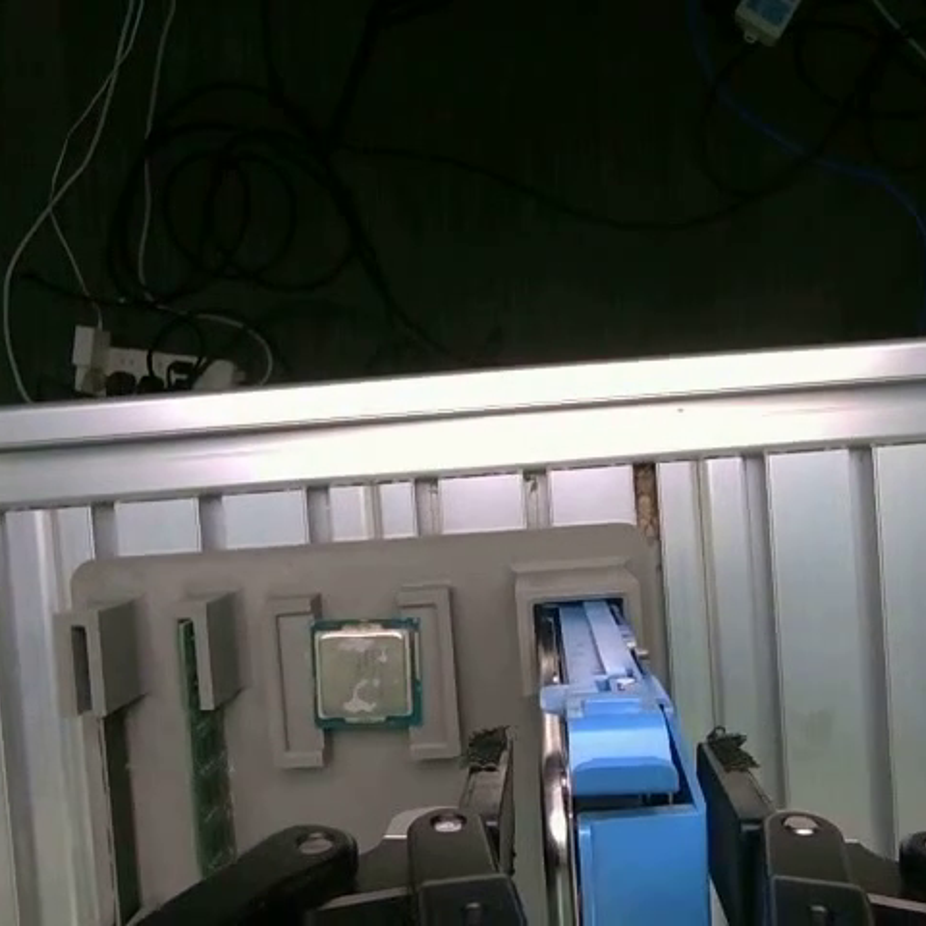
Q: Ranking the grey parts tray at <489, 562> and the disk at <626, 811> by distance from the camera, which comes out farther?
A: The grey parts tray.
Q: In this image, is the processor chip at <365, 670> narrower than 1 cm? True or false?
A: False.
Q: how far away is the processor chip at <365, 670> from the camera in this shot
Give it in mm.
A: 255 mm.
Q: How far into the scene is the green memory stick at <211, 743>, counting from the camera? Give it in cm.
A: 25.6 cm.
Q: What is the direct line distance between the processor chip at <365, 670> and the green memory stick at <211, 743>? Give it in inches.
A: 2.3 in.
